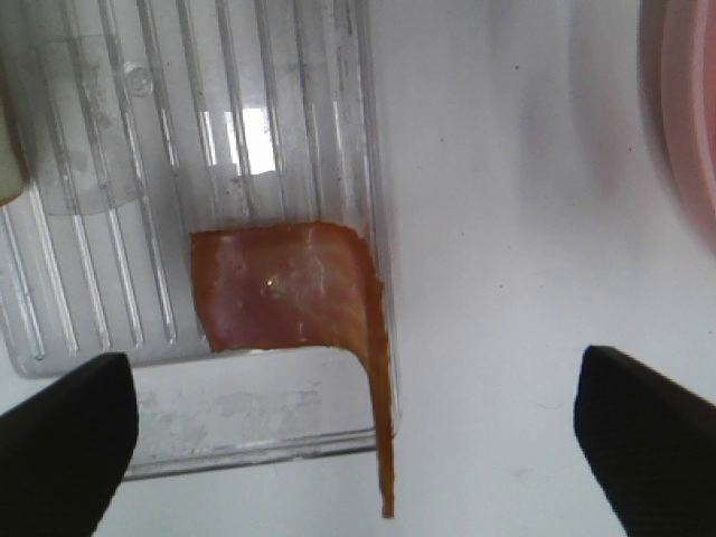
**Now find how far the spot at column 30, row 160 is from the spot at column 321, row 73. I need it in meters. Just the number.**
0.094

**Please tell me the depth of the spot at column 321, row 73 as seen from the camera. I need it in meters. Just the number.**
0.172

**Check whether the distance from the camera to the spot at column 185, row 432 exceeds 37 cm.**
nope

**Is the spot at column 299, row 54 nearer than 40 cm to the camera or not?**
yep

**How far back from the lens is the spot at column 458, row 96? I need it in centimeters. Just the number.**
17.7

